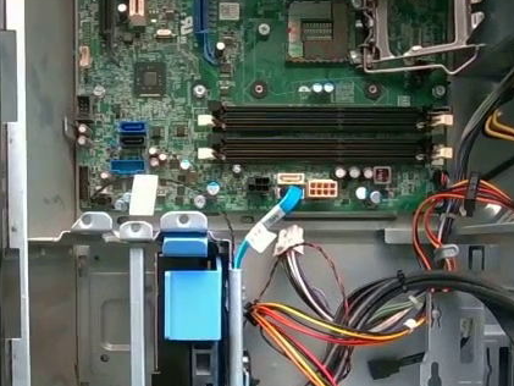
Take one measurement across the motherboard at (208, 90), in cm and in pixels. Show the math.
Real size ≈ 24.2 cm
Endpoints: (78, 90), (447, 90)
Apparent size = 447 - 78 = 369 px
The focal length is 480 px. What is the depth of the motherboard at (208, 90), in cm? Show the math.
Distance from the camera = focal length × real size / apparent size = 480 × 24.2 / 369 = 31.5 cm
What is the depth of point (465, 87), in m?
0.326
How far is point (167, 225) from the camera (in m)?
0.178
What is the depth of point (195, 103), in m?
0.316
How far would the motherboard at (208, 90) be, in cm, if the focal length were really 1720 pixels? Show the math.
Distance from the camera = focal length × real size / apparent size = 1720 × 24.2 / 369 = 112.8 cm
